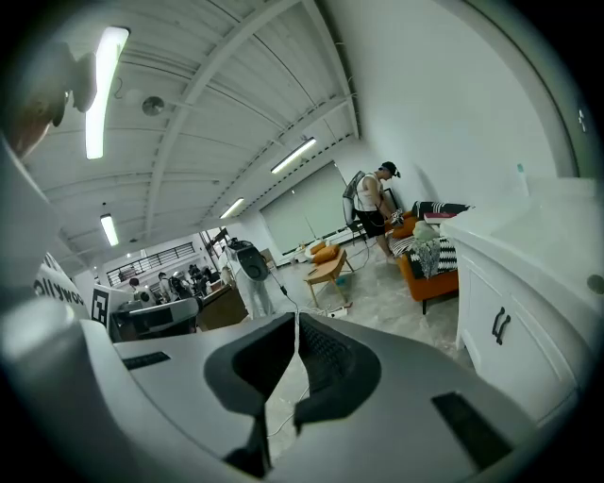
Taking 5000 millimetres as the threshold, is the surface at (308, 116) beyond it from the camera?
No
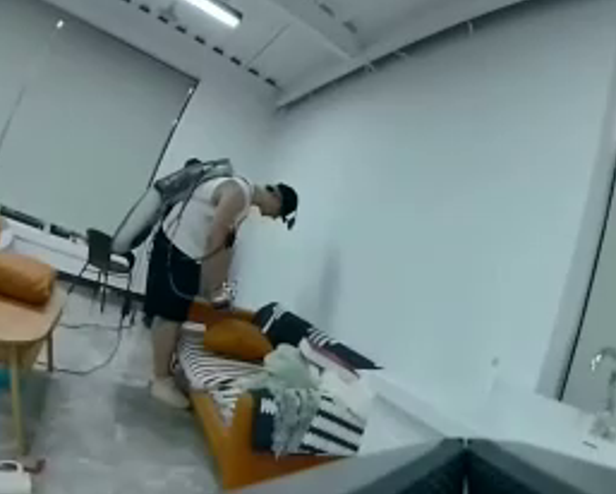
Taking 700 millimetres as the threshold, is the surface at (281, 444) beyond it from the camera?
Yes
